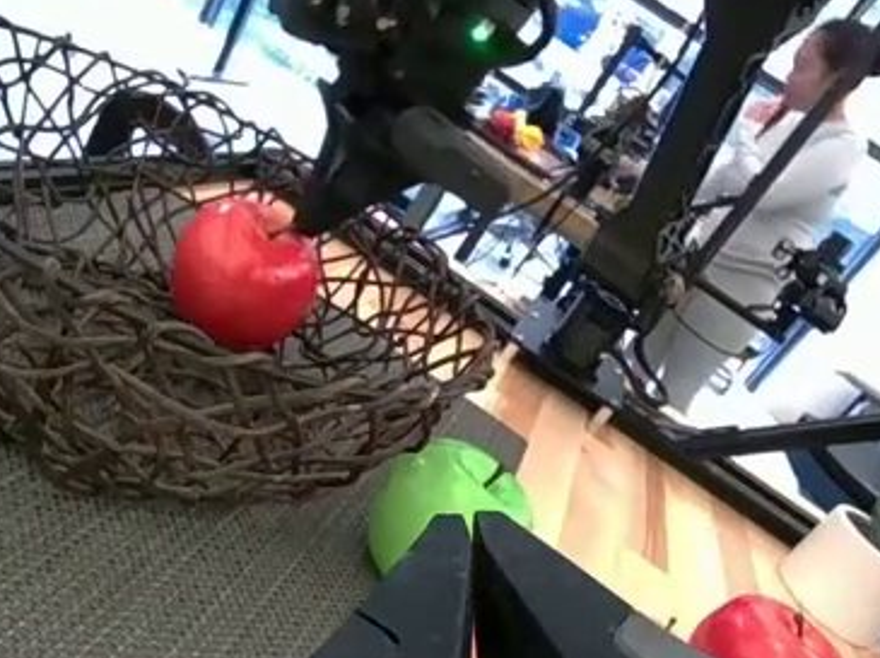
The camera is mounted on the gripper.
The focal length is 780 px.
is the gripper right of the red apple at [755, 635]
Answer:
no
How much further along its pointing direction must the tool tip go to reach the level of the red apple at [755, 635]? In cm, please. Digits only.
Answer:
24.6
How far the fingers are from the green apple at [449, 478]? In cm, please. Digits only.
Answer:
25.2
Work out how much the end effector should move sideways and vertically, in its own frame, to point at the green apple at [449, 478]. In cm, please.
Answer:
right: 1.4, then down: 9.6
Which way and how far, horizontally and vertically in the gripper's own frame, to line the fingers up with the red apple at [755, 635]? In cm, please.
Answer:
right: 17.7, then down: 19.2
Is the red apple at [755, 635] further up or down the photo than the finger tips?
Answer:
down
